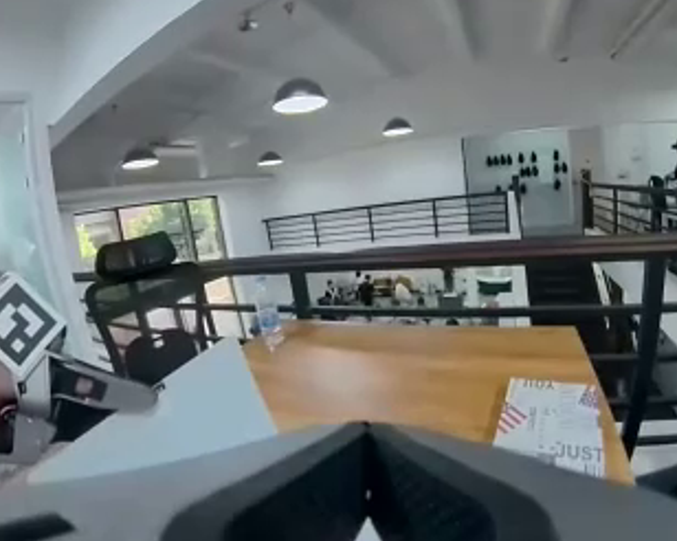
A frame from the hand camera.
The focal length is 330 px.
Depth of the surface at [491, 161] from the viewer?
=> The surface at [491, 161] sits about 612 cm away.
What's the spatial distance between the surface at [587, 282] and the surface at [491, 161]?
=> approx 308 cm
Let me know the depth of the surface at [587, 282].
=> It's roughly 450 cm from the lens.
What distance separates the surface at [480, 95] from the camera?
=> Looks like 537 cm.
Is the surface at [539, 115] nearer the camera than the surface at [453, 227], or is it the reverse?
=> I'd say the surface at [539, 115].
